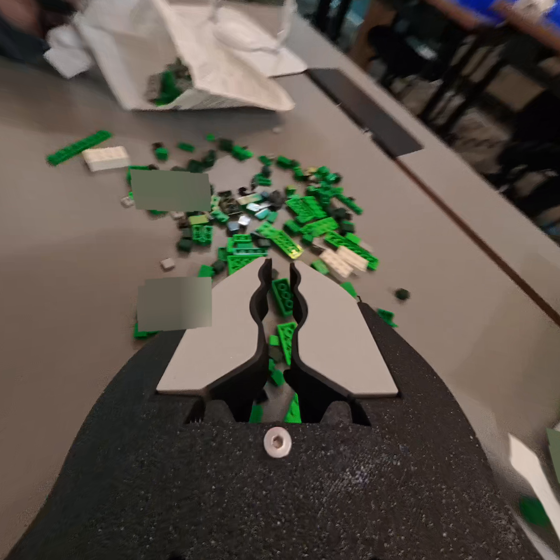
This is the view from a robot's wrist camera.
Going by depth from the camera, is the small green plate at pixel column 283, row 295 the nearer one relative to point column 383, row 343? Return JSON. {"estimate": false}
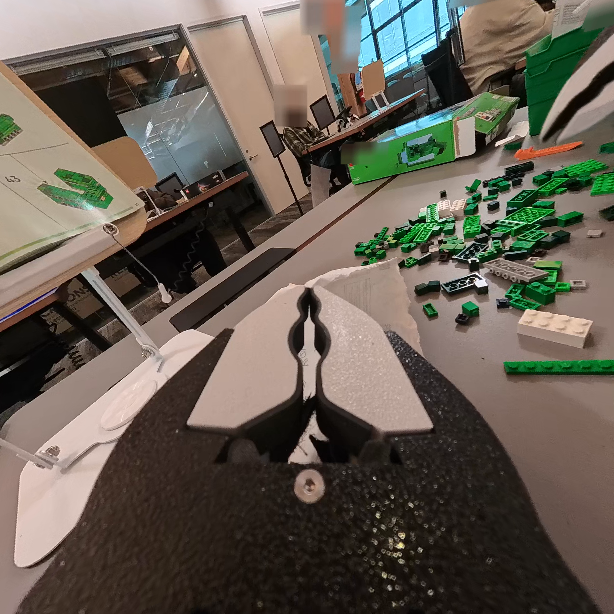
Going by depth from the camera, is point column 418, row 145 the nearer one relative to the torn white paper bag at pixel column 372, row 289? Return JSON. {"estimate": false}
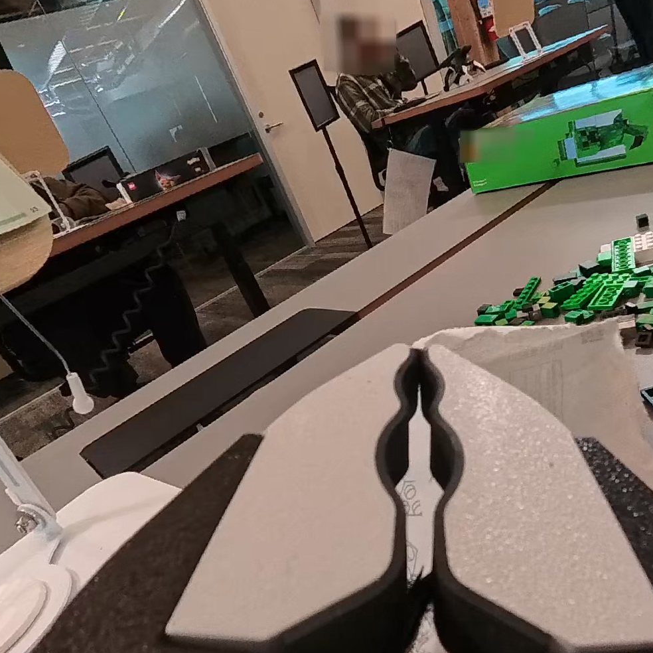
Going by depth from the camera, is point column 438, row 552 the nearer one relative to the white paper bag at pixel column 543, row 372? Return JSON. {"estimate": true}
